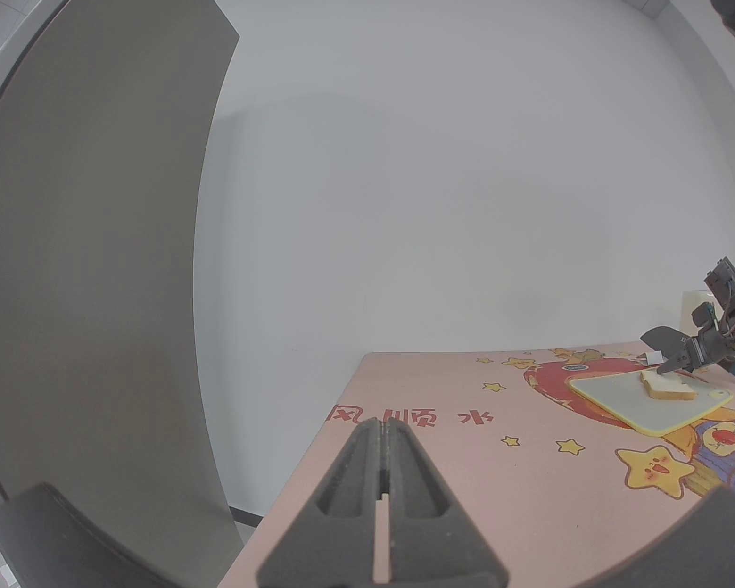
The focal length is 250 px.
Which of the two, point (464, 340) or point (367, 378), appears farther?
point (464, 340)

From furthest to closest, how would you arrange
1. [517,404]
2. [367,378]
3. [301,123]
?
1. [301,123]
2. [367,378]
3. [517,404]

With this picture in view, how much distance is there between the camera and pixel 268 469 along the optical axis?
0.690 meters

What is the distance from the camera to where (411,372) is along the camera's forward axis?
47.0 cm

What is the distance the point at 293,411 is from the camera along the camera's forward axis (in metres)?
0.669

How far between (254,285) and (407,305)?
42.9 centimetres

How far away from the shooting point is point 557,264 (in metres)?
0.571

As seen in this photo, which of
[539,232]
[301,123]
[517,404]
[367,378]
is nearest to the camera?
[517,404]

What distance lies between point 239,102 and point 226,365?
0.891 m

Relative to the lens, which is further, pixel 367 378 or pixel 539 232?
pixel 539 232

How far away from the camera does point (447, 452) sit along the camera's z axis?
211mm

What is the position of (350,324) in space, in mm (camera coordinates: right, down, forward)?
(-44, 79, 641)

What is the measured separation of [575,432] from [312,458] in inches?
11.26

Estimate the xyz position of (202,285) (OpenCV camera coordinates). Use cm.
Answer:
(-52.4, -2.7, 69.9)

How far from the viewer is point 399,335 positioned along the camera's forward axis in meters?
0.625

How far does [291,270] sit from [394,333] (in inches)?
12.73

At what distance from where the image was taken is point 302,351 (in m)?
0.659

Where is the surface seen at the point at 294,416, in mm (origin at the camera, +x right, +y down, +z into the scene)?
(-216, 358, 669)

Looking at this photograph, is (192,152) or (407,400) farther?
(192,152)

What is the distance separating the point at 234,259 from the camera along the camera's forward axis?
2.239ft

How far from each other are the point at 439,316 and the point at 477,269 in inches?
6.19

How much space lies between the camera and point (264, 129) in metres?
0.665

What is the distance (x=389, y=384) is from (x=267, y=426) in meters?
0.513
